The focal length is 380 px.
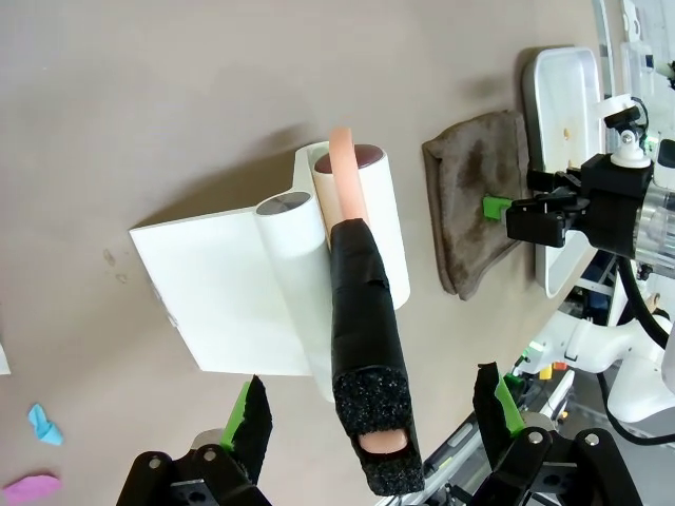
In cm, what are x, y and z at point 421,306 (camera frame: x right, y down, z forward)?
(8.1, 4.6, 36.1)

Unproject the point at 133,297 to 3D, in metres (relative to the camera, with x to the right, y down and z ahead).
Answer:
(-0.117, 0.022, 0.198)

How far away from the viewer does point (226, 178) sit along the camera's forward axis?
0.711 ft

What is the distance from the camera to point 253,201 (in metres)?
0.231

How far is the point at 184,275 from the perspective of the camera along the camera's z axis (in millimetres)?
191

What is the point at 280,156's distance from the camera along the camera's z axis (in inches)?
9.21

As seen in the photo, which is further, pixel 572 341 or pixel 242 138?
pixel 572 341

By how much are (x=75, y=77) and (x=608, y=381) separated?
3.315 ft

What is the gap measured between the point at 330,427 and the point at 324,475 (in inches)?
2.60

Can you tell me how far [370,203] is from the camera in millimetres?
208

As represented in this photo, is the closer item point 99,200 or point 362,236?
point 362,236

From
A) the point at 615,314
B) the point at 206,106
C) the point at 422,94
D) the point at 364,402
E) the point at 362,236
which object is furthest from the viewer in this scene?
the point at 615,314

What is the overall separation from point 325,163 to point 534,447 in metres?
0.172

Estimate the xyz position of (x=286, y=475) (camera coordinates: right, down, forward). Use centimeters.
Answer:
(-4.6, 19.8, 30.9)

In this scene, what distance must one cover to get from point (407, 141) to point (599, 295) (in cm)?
218.7

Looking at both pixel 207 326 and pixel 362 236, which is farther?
pixel 207 326

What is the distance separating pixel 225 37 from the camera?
191 millimetres

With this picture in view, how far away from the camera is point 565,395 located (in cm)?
106.8

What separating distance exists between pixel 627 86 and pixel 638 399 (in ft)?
4.912

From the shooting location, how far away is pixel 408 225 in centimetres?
32.3

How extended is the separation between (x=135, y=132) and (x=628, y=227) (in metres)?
0.373

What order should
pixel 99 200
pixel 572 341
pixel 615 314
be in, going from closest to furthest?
pixel 99 200
pixel 572 341
pixel 615 314

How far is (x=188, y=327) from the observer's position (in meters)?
0.212
